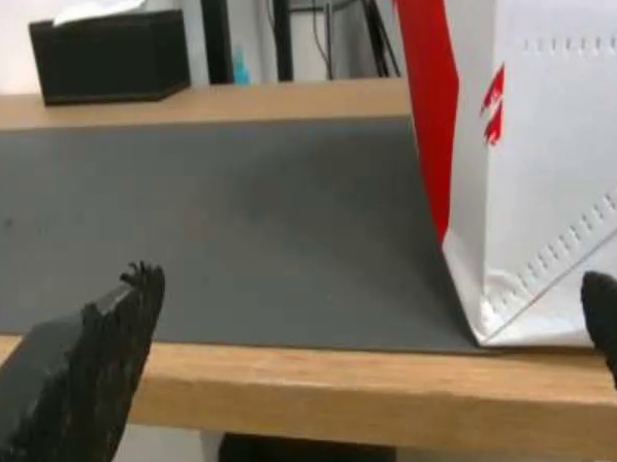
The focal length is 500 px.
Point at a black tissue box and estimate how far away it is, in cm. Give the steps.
Position in the image: (117, 58)
Edge pixels: (37, 66), (185, 53)
Apparent size = √((185 − 37)² + (66 − 53)²) = 149 px
Actual size ≈ 22.4 cm
Distance from the camera = focal length × actual size / apparent size = 500 × 22.4 / 149 = 75.2 cm
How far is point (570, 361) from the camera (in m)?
0.246
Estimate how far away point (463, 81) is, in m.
0.228
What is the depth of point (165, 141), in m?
0.569
